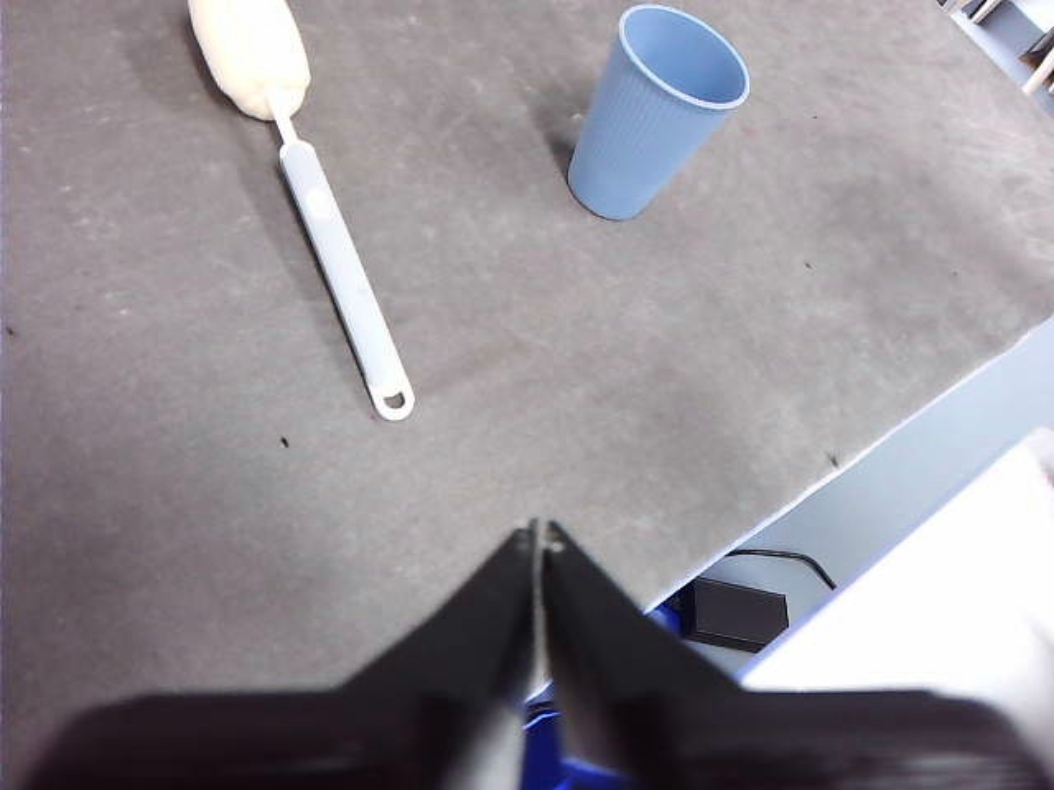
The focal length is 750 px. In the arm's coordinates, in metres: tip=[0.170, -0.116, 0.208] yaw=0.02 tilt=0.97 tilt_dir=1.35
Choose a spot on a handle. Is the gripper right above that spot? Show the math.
Handle: at (335, 247)
Going straight down, the gripper lands at: (372, 729)
Offset right in the picture ≈ -0.048 m
Offset up in the picture ≈ 0.220 m
Picture right, in the arm's axes = (cos(yaw), sin(yaw)) = (cos(0.02), sin(0.02)) = (1.000, 0.020)
Picture up, in the arm's axes = (-sin(yaw), cos(yaw)) = (-0.020, 1.000)
Move = offset right × picture right + offset up × picture up = -0.048 × (1.000, 0.020) + 0.220 × (-0.020, 1.000) = (-0.052, 0.219) m
Goal = tip + move = (0.170, -0.116) + (-0.052, 0.219) = (0.118, 0.103) m
Distance to move = √((-0.052)² + 0.219²) = 0.225 m
Lined up (within 0.02 m)? 0.225 ≥ 0.02, so no
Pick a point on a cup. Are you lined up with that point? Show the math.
Cup: at (638, 127)
Going straight down, the gripper lands at: (372, 729)
Offset right in the picture ≈ 0.100 m
Offset up in the picture ≈ 0.301 m
Picture right, in the arm's axes = (cos(yaw), sin(yaw)) = (cos(0.02), sin(0.02)) = (1.000, 0.020)
Picture up, in the arm's axes = (-sin(yaw), cos(yaw)) = (-0.020, 1.000)
Move = offset right × picture right + offset up × picture up = 0.100 × (1.000, 0.020) + 0.301 × (-0.020, 1.000) = (0.094, 0.303) m
Goal = tip + move = (0.170, -0.116) + (0.094, 0.303) = (0.264, 0.187) m
Distance to move = √(0.094² + 0.303²) = 0.317 m
Lined up (within 0.02 m)? 0.317 ≥ 0.02, so no
